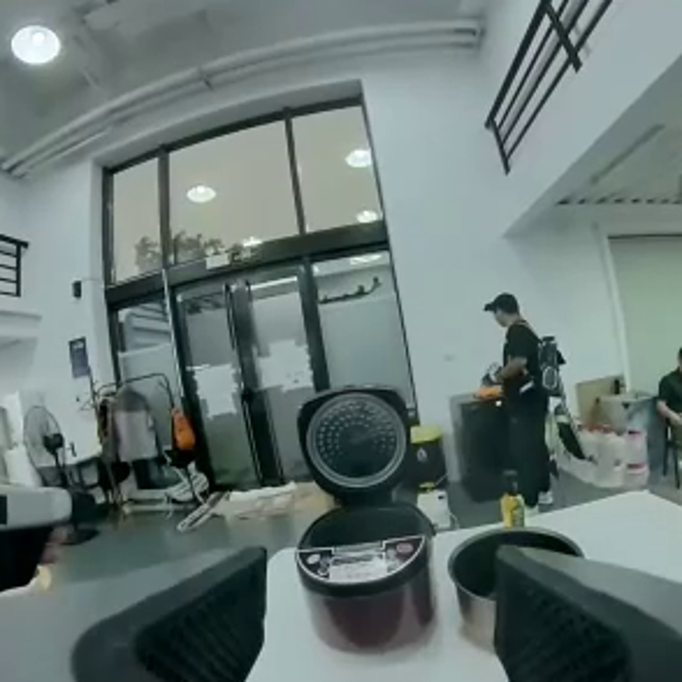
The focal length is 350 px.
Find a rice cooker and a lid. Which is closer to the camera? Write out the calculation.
Rice cooker: pixel (365, 557), depth: about 51.8 cm
Lid: pixel (353, 430), depth: about 81.4 cm
Compare the depths: 51.8 < 81.4
Answer: rice cooker
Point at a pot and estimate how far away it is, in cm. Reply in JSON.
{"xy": [472, 567], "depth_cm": 63.3}
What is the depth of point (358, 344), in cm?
371.6
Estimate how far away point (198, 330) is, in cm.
370.1
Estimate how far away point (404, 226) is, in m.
3.426
